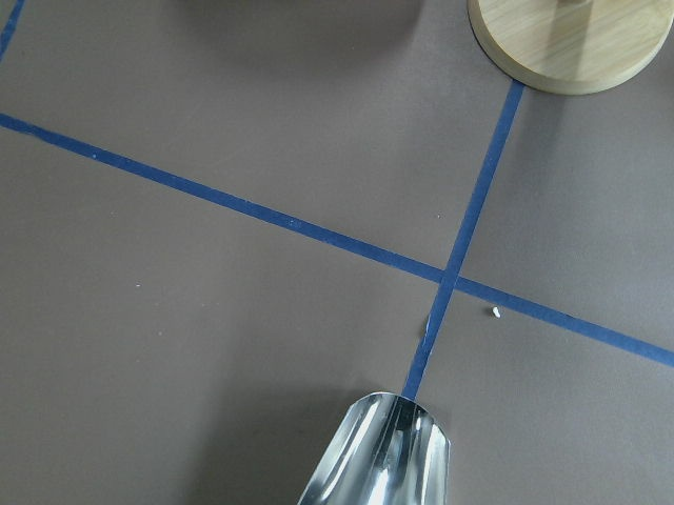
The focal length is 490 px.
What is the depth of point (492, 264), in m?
0.351
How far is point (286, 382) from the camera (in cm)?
35.1
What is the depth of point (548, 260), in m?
0.349
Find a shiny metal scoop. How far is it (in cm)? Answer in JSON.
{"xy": [387, 452], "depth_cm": 32.3}
